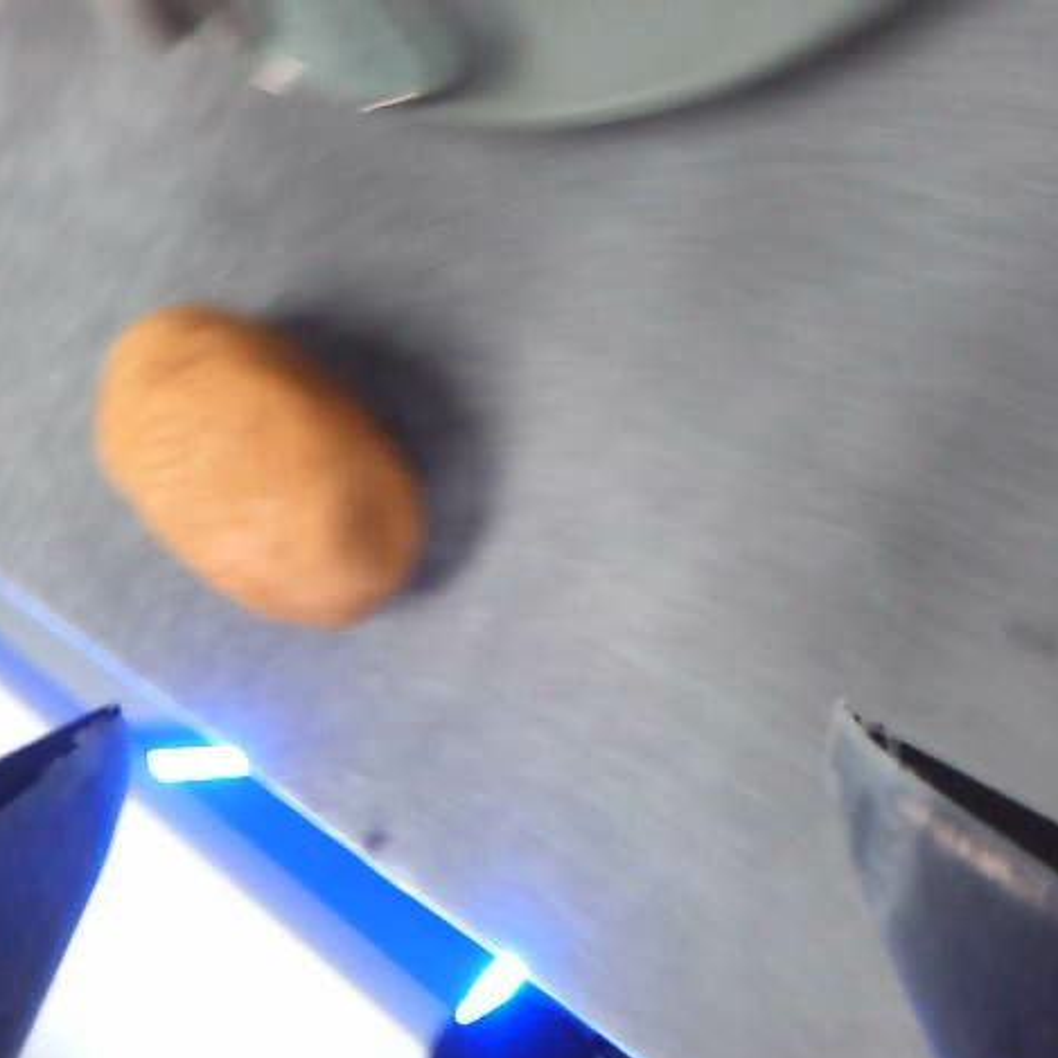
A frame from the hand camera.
<question>depth from camera for the orange-brown potato near <260, 472>
1: 0.838 metres
2: 0.237 metres
3: 1.574 metres
4: 0.446 metres</question>
<answer>2</answer>
<question>What gripper opening do I need for the orange-brown potato near <260, 472>?
1: 0.033 metres
2: 0.058 metres
3: 0.019 metres
4: 0.011 metres</question>
<answer>2</answer>
<question>How long is the orange-brown potato near <260, 472>?
1: 0.171 metres
2: 0.094 metres</question>
<answer>2</answer>
